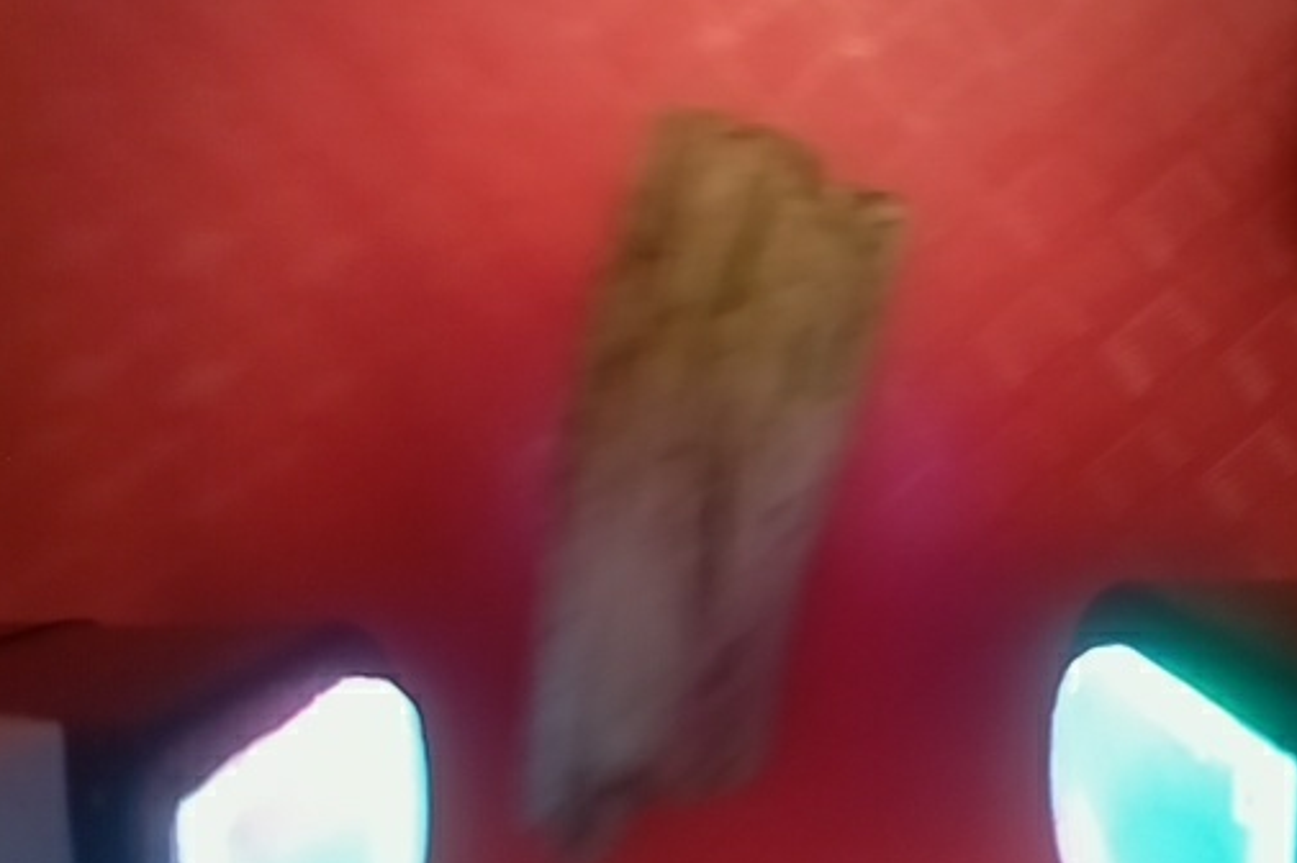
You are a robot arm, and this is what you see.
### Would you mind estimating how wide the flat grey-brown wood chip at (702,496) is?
It's about 2.3cm across.

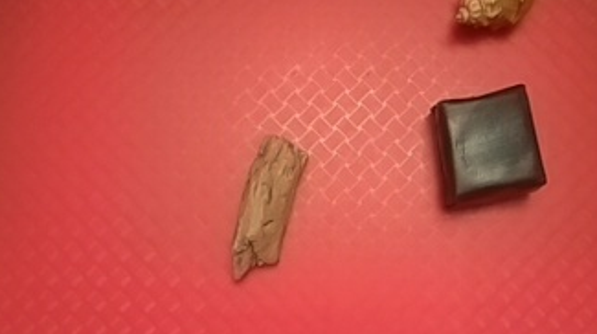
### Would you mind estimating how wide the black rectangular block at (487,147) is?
It's about 4.2cm across.

